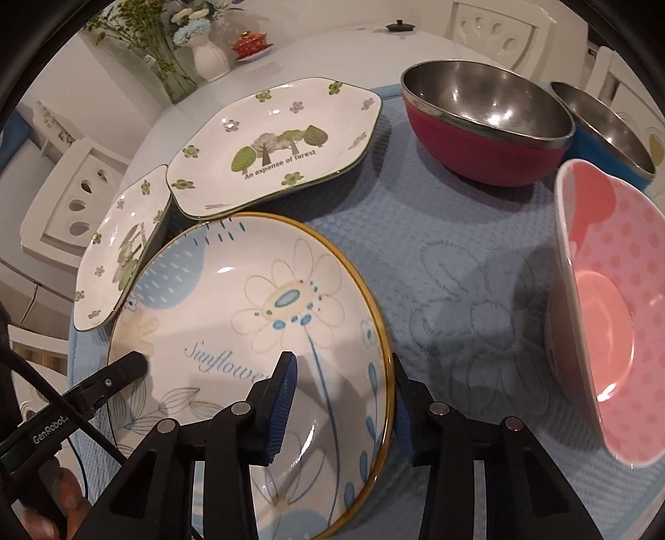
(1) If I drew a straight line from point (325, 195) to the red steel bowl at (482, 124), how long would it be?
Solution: 4.4in.
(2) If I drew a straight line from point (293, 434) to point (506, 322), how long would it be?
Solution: 4.9in.
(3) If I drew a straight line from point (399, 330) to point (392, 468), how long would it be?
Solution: 2.8in.
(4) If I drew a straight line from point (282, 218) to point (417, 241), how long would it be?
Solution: 3.0in.
